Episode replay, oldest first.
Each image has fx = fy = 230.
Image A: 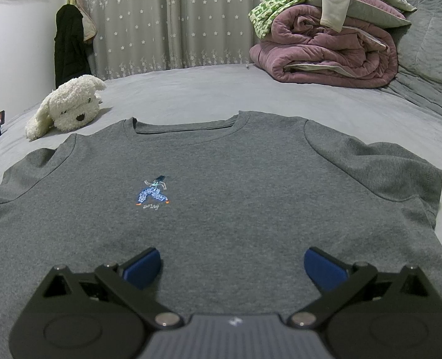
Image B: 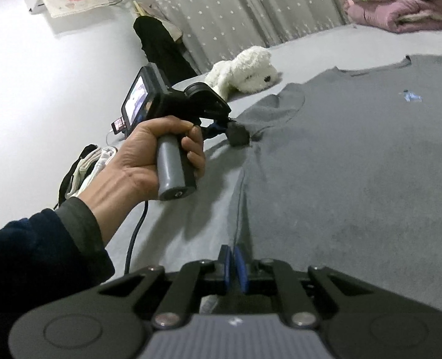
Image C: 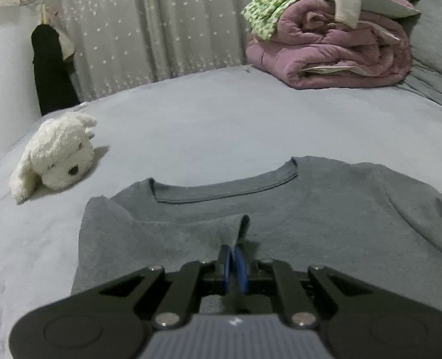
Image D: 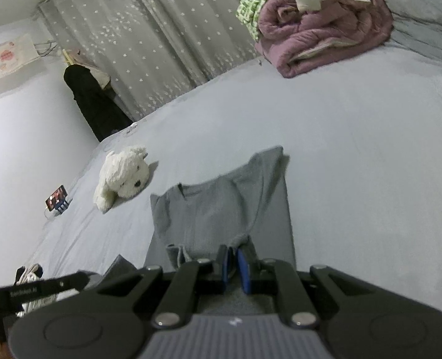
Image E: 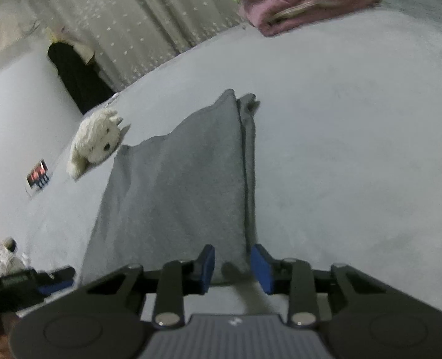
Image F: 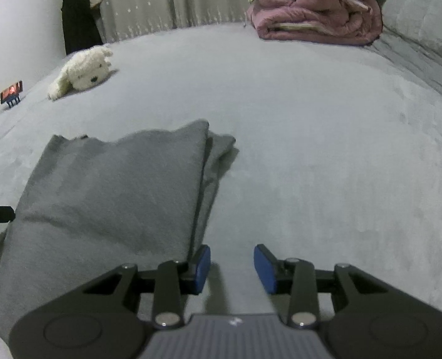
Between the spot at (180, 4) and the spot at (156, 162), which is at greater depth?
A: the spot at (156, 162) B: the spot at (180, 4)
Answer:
B: the spot at (180, 4)
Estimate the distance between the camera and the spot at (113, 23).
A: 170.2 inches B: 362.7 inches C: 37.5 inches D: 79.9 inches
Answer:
D: 79.9 inches
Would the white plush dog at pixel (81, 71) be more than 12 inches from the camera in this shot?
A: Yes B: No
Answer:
A: Yes
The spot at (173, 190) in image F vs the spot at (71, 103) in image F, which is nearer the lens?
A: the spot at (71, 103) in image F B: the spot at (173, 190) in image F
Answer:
B: the spot at (173, 190) in image F
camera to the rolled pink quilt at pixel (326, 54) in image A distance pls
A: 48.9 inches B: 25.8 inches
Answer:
B: 25.8 inches
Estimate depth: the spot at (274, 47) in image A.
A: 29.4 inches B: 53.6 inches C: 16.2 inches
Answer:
A: 29.4 inches
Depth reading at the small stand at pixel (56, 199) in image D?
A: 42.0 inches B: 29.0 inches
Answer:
A: 42.0 inches
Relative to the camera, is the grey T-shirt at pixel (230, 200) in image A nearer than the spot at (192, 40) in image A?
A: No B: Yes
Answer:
B: Yes
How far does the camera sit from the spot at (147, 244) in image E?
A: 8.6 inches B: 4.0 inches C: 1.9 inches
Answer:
A: 8.6 inches
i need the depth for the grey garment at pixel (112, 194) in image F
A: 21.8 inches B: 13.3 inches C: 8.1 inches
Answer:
C: 8.1 inches
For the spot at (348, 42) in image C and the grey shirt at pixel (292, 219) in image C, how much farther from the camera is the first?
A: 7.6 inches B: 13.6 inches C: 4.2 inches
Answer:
B: 13.6 inches
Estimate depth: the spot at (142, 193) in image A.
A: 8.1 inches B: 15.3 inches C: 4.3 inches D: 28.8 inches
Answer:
A: 8.1 inches
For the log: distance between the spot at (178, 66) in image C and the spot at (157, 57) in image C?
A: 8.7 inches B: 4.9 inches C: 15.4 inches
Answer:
A: 8.7 inches
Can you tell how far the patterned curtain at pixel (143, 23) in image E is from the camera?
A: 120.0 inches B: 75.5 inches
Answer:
B: 75.5 inches
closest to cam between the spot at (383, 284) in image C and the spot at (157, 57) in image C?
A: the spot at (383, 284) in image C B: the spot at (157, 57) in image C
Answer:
A: the spot at (383, 284) in image C
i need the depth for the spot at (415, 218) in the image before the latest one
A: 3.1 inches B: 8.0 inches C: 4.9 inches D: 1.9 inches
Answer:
C: 4.9 inches
